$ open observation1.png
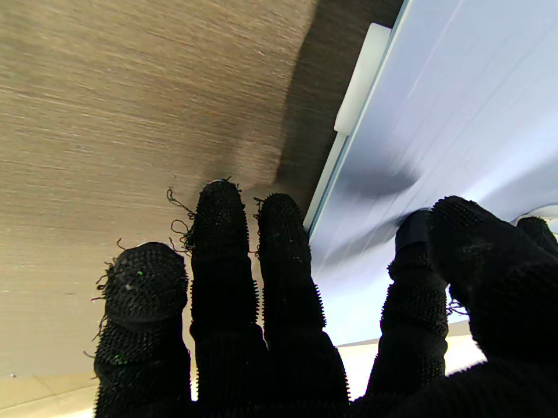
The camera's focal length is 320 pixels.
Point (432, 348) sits 101 millimetres from the camera.
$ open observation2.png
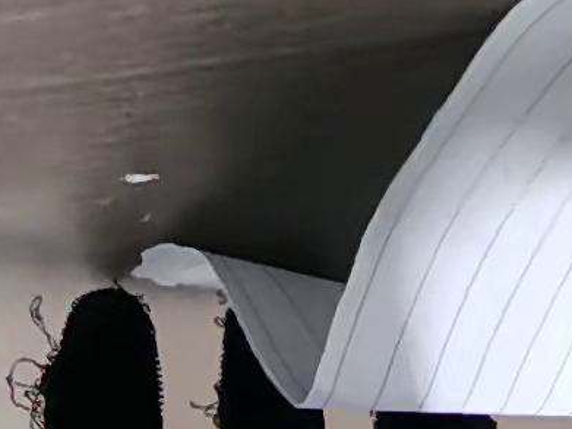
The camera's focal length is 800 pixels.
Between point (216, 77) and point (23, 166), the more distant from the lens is point (23, 166).
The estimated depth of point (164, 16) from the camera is 82 millimetres.
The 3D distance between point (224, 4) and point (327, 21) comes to 11 millimetres.
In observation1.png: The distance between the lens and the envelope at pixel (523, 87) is 89 millimetres.
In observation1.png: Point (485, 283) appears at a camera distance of 63 millimetres.
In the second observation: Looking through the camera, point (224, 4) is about 81 millimetres away.
